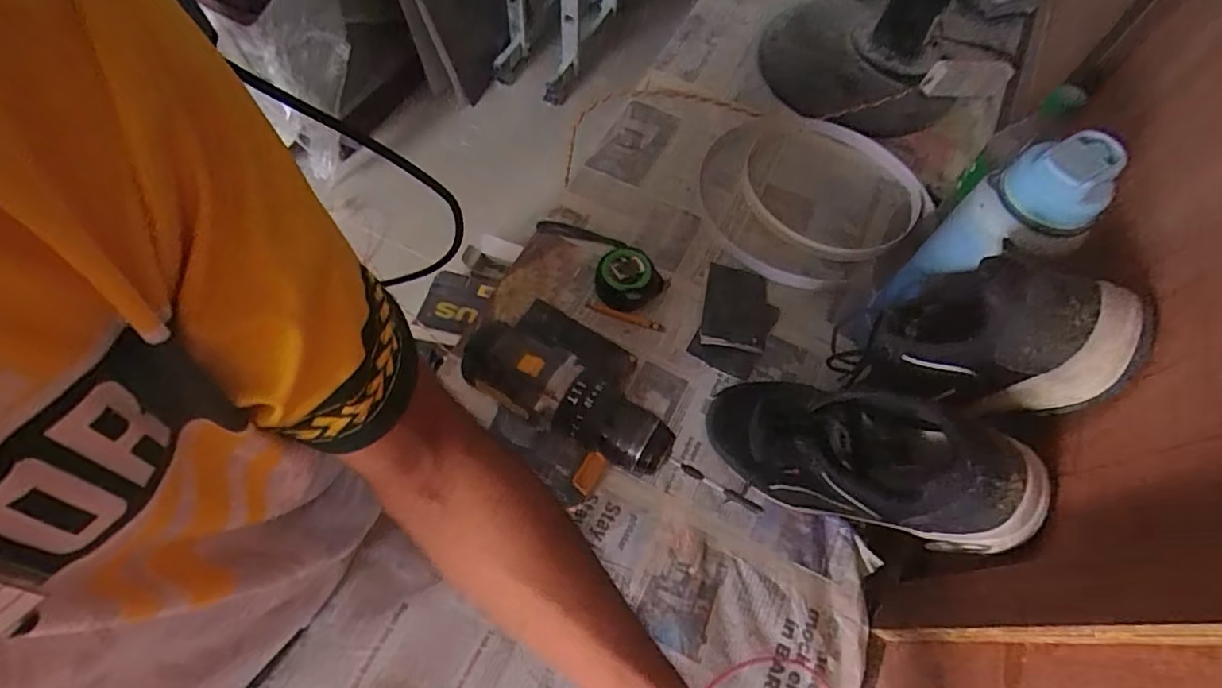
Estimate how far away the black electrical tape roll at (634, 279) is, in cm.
65.3
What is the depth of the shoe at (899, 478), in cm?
47.5
